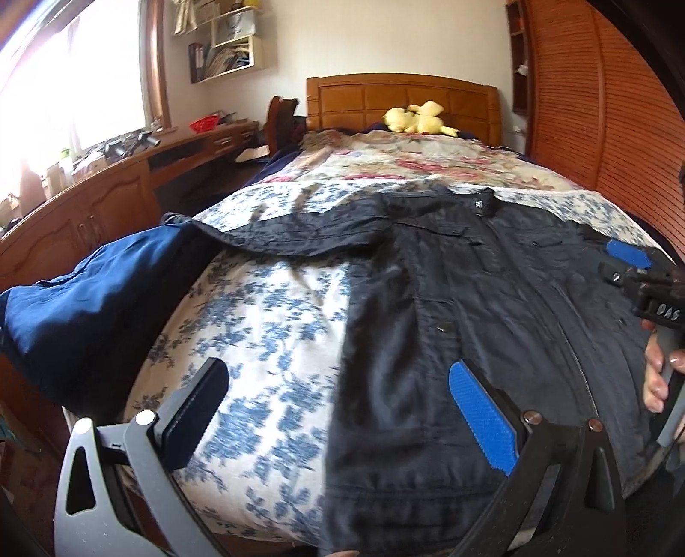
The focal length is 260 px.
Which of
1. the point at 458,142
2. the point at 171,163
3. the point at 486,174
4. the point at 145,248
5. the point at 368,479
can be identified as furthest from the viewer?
the point at 458,142

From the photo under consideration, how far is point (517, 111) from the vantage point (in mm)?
1370

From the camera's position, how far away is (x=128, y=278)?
24.2 centimetres

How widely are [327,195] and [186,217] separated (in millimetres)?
372

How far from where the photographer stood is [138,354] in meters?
0.23

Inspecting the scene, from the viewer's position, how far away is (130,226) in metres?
0.77

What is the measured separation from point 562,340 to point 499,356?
3.91 inches

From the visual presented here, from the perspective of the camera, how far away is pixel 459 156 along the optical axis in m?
1.20

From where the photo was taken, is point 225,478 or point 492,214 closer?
point 225,478

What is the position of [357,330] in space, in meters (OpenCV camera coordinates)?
(0.016, 0.043, 0.248)

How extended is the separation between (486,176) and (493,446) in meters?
1.03

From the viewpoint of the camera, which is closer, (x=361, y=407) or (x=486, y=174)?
(x=361, y=407)

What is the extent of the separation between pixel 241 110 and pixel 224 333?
7.138 feet

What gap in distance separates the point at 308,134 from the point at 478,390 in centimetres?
169.5

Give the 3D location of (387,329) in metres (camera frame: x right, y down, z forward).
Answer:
(0.047, 0.044, 0.256)

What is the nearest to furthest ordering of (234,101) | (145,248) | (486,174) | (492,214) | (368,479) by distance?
1. (368,479)
2. (145,248)
3. (492,214)
4. (486,174)
5. (234,101)

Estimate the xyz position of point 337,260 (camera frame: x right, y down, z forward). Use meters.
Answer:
(-0.005, -0.037, 0.394)

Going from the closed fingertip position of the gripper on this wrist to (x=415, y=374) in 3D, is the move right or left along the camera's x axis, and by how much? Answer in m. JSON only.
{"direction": "right", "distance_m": 0.061}

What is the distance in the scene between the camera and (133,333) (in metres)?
0.23

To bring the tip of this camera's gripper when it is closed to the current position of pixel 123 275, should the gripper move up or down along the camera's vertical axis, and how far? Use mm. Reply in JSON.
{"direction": "up", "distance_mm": 46}

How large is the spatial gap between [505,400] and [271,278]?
13.30 inches

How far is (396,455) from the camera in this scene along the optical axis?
13.8 centimetres

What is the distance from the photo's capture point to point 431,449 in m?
0.14

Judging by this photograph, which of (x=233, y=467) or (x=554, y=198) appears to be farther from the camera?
(x=554, y=198)

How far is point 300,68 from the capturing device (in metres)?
1.48

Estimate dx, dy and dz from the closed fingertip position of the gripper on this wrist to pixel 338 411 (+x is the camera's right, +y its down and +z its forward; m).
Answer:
(-0.001, 0.053, 0.036)

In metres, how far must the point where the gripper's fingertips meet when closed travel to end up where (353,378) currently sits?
0.08
